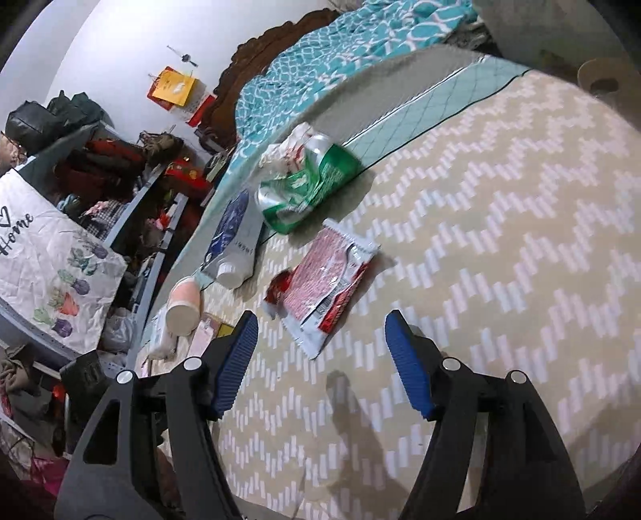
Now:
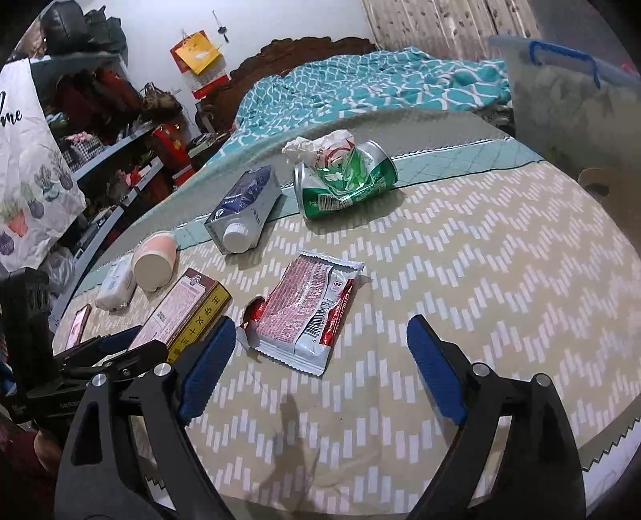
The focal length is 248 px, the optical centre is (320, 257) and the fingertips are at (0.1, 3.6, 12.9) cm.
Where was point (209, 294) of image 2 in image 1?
[217, 334]
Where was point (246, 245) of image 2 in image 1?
[239, 279]
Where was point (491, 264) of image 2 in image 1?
[476, 243]
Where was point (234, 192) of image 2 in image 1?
[219, 230]
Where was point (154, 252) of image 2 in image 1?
[178, 303]
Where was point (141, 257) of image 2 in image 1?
[168, 311]
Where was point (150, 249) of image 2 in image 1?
[175, 300]
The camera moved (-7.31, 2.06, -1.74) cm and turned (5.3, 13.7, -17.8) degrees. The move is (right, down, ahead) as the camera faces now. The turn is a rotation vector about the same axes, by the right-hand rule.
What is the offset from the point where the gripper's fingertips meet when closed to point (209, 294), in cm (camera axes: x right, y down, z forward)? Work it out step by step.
Same point in image 1: (217, 334)
Lens distortion: too large to triangulate
Depth by eye ≈ 19.5 cm
Right of the camera ≈ -9.5 cm
Down from the camera ≈ 3.2 cm
From the fingertips = (right, down, depth) − fingertips = (-9.5, 3.2, 19.5) − (0.1, 3.6, 12.9) = (-9.6, -0.4, 6.6) cm
If I closed now, would that point be between the fingertips? no
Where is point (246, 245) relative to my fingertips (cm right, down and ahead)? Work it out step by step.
Same point in image 1: (239, 279)
Lens distortion: small
With the camera's turn undone = (239, 279) rotated by (-5.3, -13.7, 17.8) degrees = (159, 267)
Parallax in x = 159 − 246 = -87 px
Pixels from centre = 159 − 320 = -161 px
Depth = (focal length × move right − pixels from centre × move ahead) / parallax = (248 × (-7.31) − (-161) × (-1.74)) / (-87) = (-1812.88 − 280.14) / (-87) = -2093.02 / (-87) = 24.1 cm
Right of the camera ≈ -7.4 cm
Down from the camera ≈ -1.2 cm
From the fingertips = (right, down, depth) − fingertips = (-7.4, -1.2, 24.1) − (0.1, 3.6, 12.9) = (-7.5, -4.8, 11.2) cm
If I closed now, would that point be between the fingertips? no
